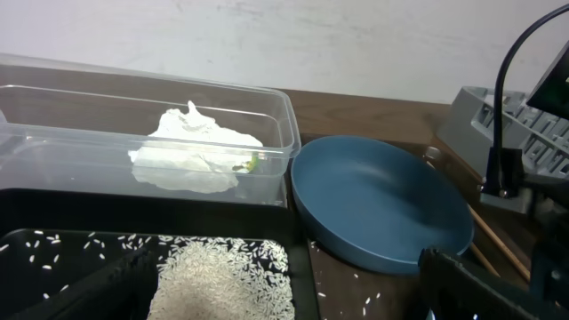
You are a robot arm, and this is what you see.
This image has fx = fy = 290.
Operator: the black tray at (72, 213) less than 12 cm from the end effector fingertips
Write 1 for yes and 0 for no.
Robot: 0
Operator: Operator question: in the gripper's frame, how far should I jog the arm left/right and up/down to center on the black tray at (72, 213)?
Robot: left 18.8 cm, down 8.1 cm
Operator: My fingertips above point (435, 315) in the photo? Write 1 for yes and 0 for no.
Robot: 1
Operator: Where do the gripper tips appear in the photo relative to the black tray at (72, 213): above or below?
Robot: below
